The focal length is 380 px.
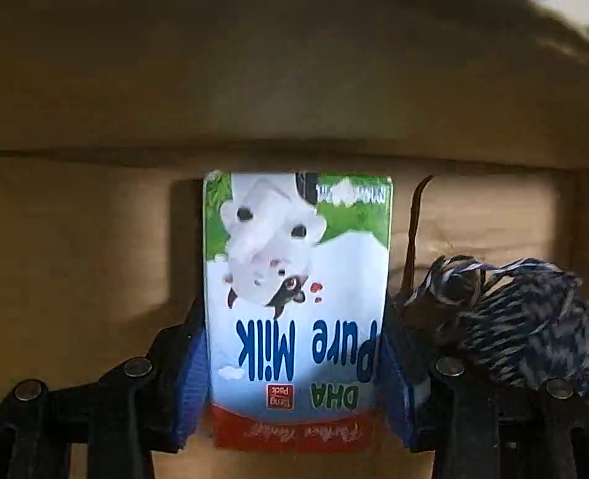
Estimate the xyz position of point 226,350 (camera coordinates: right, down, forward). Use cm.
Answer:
(-1.7, 2.8, 9.2)

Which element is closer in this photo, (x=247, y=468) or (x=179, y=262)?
(x=179, y=262)

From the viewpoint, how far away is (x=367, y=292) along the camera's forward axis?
0.295 ft

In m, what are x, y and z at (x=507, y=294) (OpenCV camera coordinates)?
(0.071, 0.020, 0.113)

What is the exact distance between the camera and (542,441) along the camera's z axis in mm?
55

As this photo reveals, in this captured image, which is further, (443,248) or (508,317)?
(443,248)

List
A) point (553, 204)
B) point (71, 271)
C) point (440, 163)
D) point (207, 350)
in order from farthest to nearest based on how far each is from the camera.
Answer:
point (553, 204) → point (440, 163) → point (71, 271) → point (207, 350)

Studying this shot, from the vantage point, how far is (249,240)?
87 mm

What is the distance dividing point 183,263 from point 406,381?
8.5cm

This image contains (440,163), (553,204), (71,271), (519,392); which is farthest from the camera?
(553,204)

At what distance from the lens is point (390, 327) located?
3.68 inches

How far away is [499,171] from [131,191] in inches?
6.19

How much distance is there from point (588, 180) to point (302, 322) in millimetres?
182

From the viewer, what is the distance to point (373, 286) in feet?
0.295

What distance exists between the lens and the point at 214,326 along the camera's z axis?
9.1 cm

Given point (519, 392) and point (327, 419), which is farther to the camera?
point (327, 419)

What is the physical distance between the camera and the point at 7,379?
11.7 centimetres

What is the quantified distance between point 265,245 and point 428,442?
5.7cm

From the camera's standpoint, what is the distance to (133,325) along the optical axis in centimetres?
12.8

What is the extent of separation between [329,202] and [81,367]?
4.50 inches

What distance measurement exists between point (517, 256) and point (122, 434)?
0.606 feet

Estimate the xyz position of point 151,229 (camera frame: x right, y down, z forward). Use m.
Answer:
(-0.049, -0.003, 0.124)

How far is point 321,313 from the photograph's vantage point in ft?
0.294
